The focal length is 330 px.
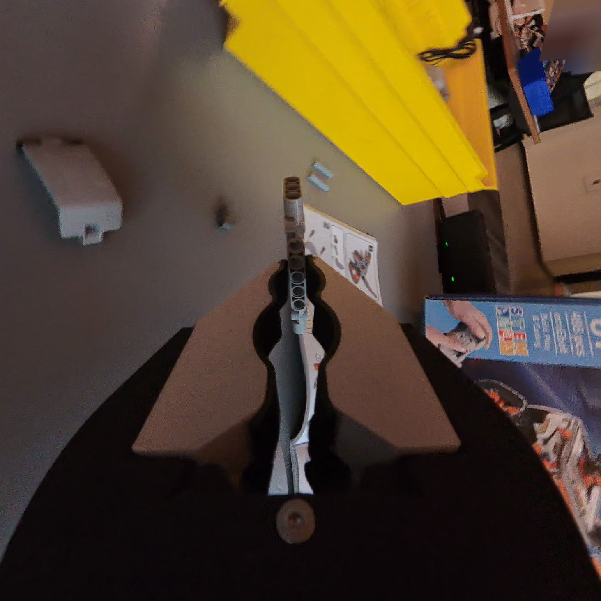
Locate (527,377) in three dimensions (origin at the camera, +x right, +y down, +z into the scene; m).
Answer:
(0.207, 0.070, 0.305)

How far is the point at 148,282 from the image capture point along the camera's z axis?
0.554 feet

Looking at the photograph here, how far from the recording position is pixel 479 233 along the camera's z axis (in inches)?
17.80

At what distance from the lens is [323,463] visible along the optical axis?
0.217m

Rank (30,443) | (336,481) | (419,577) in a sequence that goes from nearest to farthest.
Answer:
(419,577), (30,443), (336,481)

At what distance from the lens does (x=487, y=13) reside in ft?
6.294

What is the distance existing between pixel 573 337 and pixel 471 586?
1.141 feet

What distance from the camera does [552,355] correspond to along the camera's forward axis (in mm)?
305

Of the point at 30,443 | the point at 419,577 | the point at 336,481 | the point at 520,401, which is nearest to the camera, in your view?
the point at 419,577

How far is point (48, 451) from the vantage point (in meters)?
0.132

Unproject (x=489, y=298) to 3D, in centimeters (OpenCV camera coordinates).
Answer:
(19.1, -0.3, 33.5)

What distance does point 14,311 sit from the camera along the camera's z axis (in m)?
0.129

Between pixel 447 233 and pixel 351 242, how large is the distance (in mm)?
241

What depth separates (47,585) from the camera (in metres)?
0.045

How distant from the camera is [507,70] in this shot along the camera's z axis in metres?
1.788

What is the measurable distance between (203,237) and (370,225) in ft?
0.670

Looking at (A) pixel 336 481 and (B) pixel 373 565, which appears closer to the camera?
(B) pixel 373 565

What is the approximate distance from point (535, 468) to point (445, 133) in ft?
0.944

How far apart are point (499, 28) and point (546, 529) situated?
264.0 cm

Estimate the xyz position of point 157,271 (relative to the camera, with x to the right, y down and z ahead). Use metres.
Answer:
(-0.075, -0.016, 0.173)

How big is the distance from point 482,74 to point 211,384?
1.576 ft

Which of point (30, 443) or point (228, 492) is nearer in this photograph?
point (228, 492)

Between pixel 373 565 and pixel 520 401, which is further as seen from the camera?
pixel 520 401
